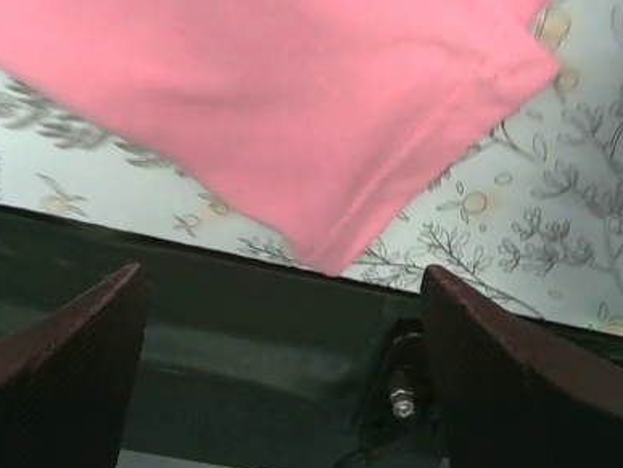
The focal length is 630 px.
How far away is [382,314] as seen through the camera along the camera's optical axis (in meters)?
0.270

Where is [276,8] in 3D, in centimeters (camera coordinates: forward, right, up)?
(20.2, -1.2, 7.3)

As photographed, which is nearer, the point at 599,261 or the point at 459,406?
the point at 459,406

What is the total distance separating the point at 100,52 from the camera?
0.207m

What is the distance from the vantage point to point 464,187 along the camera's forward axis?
0.239m

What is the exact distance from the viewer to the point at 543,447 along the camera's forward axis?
0.083 metres

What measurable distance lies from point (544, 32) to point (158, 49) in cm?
12.9

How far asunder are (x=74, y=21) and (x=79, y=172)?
2.20 inches

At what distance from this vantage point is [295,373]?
0.286 m

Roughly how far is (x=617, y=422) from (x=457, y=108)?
0.171 metres

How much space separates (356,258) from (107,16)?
0.422 ft

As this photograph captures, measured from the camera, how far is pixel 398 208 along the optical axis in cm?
24.3

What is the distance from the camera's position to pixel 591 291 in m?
0.267

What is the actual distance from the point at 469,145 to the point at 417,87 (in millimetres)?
30

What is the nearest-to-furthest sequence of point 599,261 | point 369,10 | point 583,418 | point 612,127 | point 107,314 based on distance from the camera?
point 583,418 → point 107,314 → point 369,10 → point 612,127 → point 599,261

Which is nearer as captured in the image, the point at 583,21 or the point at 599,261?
the point at 583,21

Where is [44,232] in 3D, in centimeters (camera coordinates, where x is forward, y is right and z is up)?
(24.3, -10.4, 0.1)

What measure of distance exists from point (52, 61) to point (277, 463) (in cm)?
21.5

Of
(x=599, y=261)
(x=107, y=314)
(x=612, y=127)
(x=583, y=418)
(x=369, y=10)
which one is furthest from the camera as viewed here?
(x=599, y=261)

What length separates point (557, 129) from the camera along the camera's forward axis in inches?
8.97

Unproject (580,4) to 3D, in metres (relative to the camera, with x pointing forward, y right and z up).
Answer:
(0.205, 0.088, 0.075)

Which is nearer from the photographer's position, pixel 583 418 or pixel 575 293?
pixel 583 418

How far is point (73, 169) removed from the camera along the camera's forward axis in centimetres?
22.9
